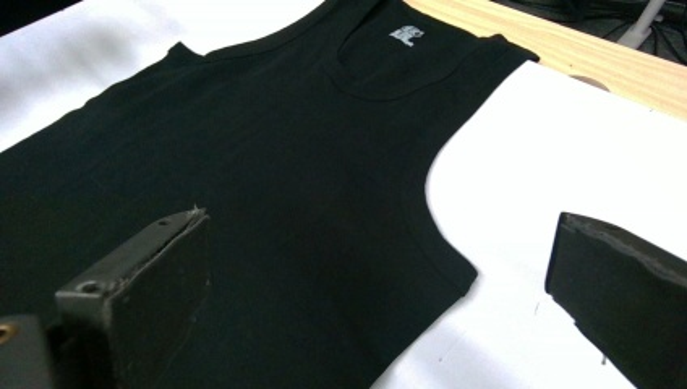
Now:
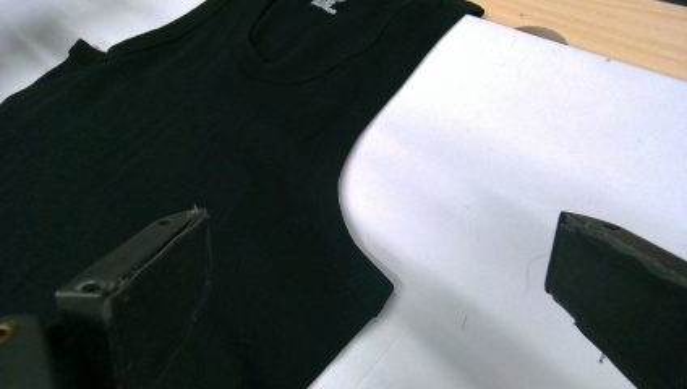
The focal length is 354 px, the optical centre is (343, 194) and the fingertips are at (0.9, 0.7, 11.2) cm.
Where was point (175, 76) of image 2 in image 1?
[271, 83]
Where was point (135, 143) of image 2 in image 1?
[237, 136]
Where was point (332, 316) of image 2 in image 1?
[426, 293]
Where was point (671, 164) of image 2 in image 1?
out of view
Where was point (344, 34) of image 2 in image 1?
[422, 64]
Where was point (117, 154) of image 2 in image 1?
[220, 144]
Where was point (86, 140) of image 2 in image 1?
[189, 129]
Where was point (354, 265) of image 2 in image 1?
[442, 253]
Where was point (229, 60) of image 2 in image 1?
[320, 75]
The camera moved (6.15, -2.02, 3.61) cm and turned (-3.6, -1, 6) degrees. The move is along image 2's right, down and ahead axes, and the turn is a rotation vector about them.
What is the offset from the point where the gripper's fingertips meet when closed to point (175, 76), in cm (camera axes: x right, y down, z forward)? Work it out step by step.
Match in image 1: (271, 83)
Lens distortion: small
Corrected for the turn = (271, 83) rotated by (3.6, 1, -6) degrees = (263, 67)
Shift in x = 263 - 175 = 88 px
Pixels from centre = 263 - 343 = -80 px
Depth = (focal length · move right - pixels from centre · move ahead) / shift = (354 · 6.15 - (-80) · 3.61) / 88 = (2177.1 - (-288.8)) / 88 = 2465.9 / 88 = 28.0 cm
Right of the camera = (x - centre x) · depth / focal length = (175 - 343) · 28.0 / 354 = -13.3 cm
Down from the camera = (y - centre y) · depth / focal length = (76 - 194) · 28.0 / 354 = -9.3 cm
From the fingertips = (right, down, depth) - fingertips = (-13.3, -9.3, 28.0) - (0.9, 0.7, 11.2) = (-14.2, -10.0, 16.8) cm
Between the fingers? no
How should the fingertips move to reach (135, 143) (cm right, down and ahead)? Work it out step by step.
Match in image 1: (237, 136)
Lens distortion: small
Corrected for the turn = (237, 136) rotated by (3.6, 1, -6) degrees = (236, 125)
Shift in x = 236 - 135 = 101 px
Pixels from centre = 236 - 343 = -107 px
Depth = (focal length · move right - pixels from centre · move ahead) / shift = (354 · 6.15 - (-107) · 3.61) / 101 = (2177.1 - (-386.27)) / 101 = 2563.37 / 101 = 25.4 cm
Right of the camera ≈ -15.1 cm
Down from the camera ≈ -3.7 cm
From the fingertips = (right, down, depth) - fingertips = (-15.1, -3.7, 25.4) - (0.9, 0.7, 11.2) = (-16.0, -4.4, 14.2) cm
Between the fingers? no
